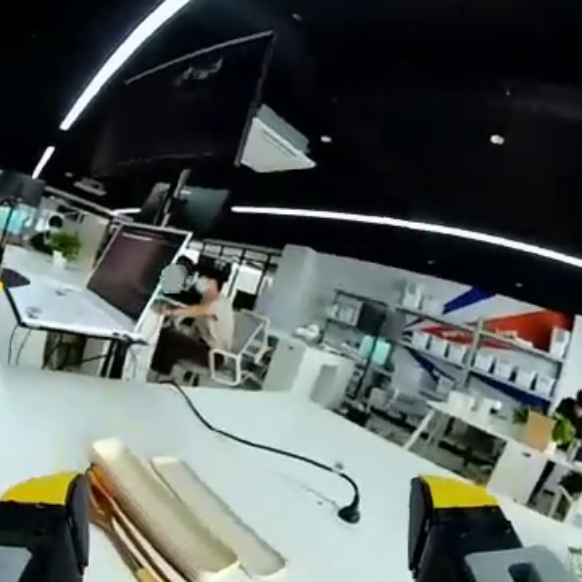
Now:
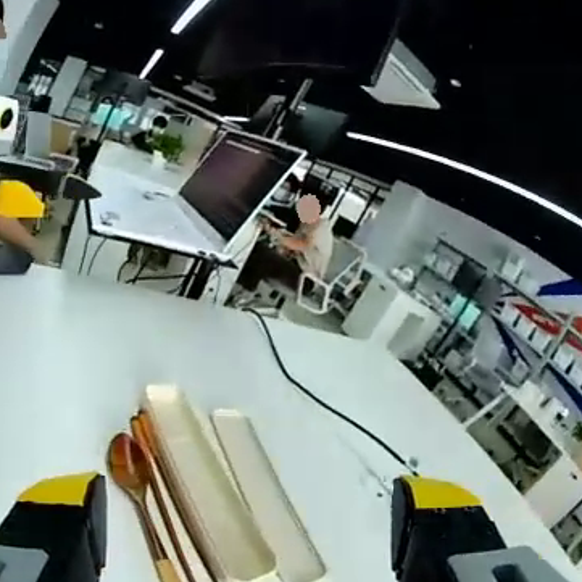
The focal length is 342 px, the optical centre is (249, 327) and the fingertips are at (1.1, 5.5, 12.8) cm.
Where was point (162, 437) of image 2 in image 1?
[116, 481]
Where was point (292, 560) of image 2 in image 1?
[253, 559]
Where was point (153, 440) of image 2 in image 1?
[109, 484]
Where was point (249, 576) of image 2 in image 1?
[216, 569]
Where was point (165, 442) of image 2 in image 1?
[120, 484]
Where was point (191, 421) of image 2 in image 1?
[138, 467]
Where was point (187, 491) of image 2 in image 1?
[147, 517]
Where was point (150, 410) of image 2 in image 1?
[101, 462]
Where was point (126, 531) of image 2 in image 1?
[101, 551]
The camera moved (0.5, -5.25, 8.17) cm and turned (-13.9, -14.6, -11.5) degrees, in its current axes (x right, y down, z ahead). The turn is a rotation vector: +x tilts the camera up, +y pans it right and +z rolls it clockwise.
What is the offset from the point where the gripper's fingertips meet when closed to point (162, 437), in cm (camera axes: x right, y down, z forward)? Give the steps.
In image 1: (116, 481)
Lens distortion: too large to triangulate
Estimated depth: about 32.4 cm
Right of the camera: about -8.9 cm
Down from the camera: about 11.2 cm
From the fingertips = (right, down, depth) - fingertips = (-8.9, 11.2, 32.4) - (1.1, 5.5, 12.8) = (-10.0, 5.7, 19.6) cm
If I closed now, would that point be between the fingertips? no
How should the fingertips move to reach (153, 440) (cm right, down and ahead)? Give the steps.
In image 1: (109, 484)
Lens distortion: too large to triangulate
Estimated depth: about 32.9 cm
Right of the camera: about -9.9 cm
Down from the camera: about 11.8 cm
From the fingertips = (right, down, depth) - fingertips = (-9.9, 11.8, 32.9) - (1.1, 5.5, 12.8) = (-11.0, 6.3, 20.1) cm
If I closed now, would that point be between the fingertips? no
